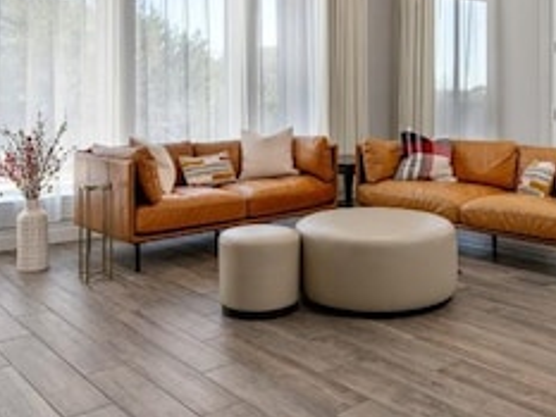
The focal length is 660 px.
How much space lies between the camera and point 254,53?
582 centimetres

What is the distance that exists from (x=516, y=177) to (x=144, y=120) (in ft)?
9.56

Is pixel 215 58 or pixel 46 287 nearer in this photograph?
pixel 46 287

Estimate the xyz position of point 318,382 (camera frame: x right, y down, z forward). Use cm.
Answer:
(17, 66, 276)

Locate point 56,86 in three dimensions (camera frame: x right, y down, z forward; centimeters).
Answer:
(-161, -92, 489)

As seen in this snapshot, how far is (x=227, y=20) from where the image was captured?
5625mm

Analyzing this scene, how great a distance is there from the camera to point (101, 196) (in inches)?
179

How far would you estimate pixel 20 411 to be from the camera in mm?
2634

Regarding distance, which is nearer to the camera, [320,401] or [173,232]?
[320,401]

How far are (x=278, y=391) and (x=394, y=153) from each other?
2977 millimetres

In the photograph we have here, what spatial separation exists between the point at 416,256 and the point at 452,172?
196 cm

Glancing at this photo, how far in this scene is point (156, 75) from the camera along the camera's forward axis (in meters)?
5.30

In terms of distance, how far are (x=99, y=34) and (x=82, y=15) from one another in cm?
19

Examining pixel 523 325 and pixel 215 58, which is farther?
pixel 215 58

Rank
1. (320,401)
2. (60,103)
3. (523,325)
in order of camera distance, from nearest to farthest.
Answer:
(320,401) → (523,325) → (60,103)

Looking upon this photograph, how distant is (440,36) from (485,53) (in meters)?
0.56

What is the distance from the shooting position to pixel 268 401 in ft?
8.60

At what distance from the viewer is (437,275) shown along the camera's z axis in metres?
3.48

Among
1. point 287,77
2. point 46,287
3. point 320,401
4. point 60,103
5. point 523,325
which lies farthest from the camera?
point 287,77

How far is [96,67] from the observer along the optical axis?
5045mm

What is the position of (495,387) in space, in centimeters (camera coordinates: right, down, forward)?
(85, 67, 266)

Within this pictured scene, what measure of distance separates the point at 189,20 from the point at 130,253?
194 cm

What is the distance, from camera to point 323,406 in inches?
101
